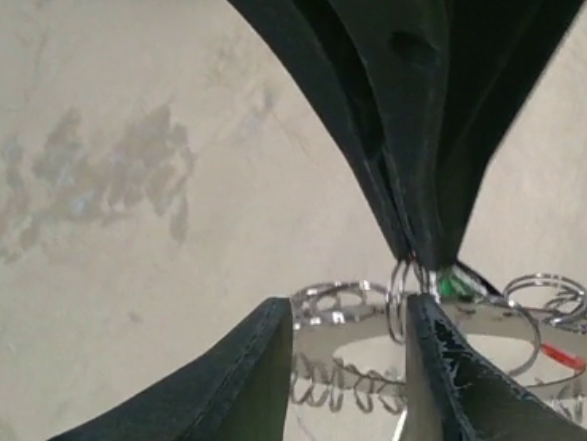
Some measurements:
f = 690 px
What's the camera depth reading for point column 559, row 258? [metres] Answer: 0.332
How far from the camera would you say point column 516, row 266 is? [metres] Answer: 0.340
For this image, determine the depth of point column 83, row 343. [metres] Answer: 0.442
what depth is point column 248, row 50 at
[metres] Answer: 0.491
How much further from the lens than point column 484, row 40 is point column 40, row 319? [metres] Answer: 0.329
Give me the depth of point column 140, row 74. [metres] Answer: 0.528
